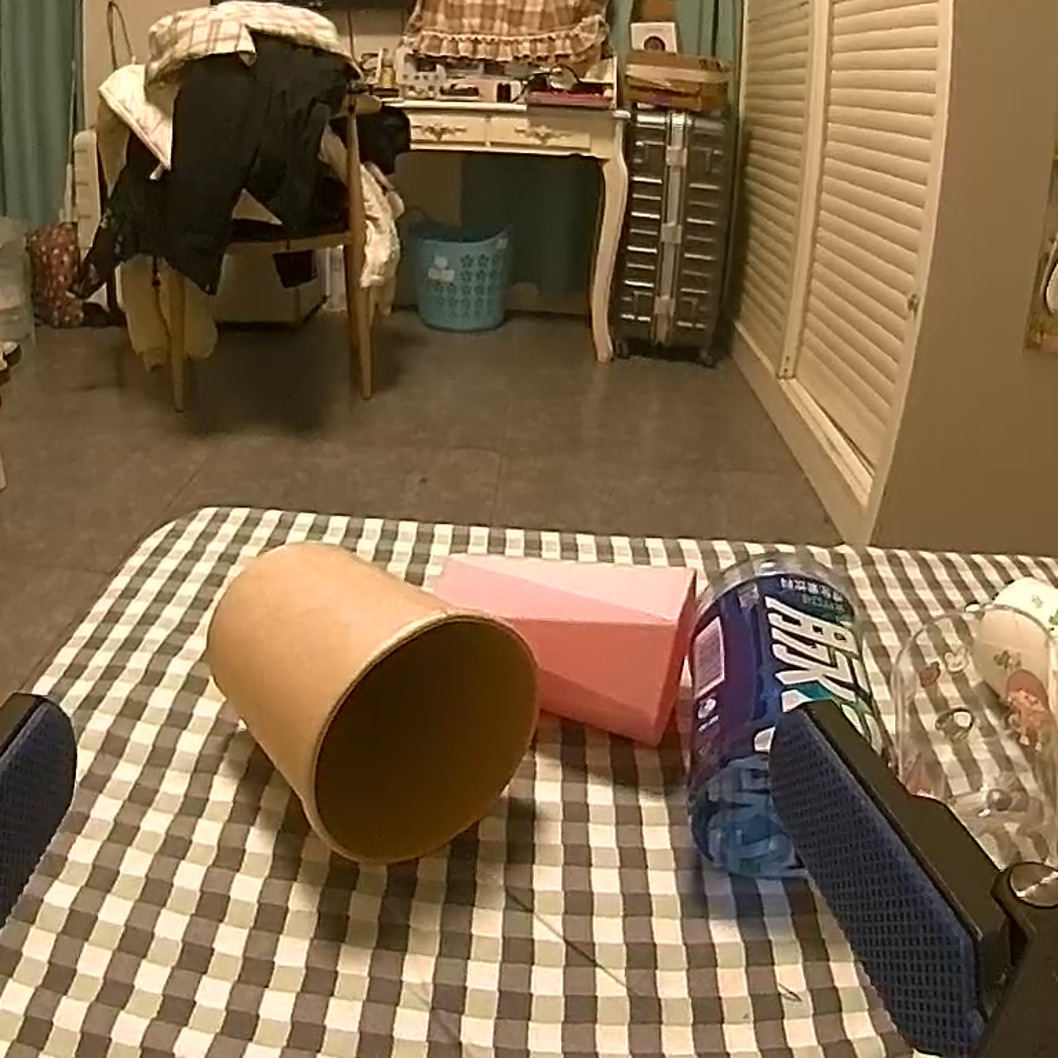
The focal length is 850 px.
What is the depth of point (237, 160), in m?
1.477
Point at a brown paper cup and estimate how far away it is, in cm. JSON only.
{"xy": [393, 704], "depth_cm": 30.4}
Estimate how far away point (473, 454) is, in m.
1.786
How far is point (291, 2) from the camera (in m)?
2.419
